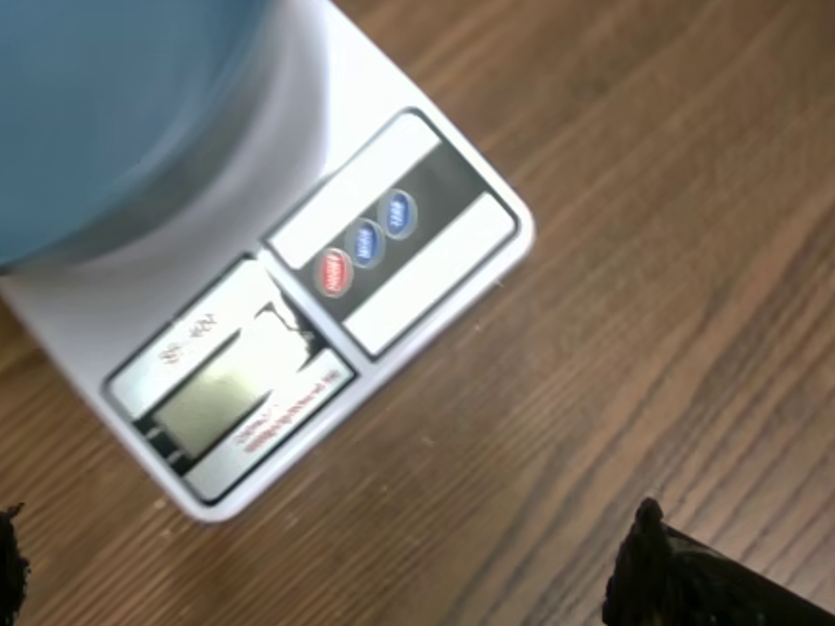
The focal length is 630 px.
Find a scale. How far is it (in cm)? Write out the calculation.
Location: (224, 334)
Edge pixels: (93, 407), (426, 98)
Size in pixels = sqrt((426 - 93)^2 + (407 - 98)^2) = 454 px
Real size: about 15.2 cm
Depth = focal length * real size / size in pixels = 630 * 15.2 / 454 = 21.1 cm
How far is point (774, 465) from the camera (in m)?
0.204
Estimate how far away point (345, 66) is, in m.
0.211
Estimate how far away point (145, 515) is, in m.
0.223
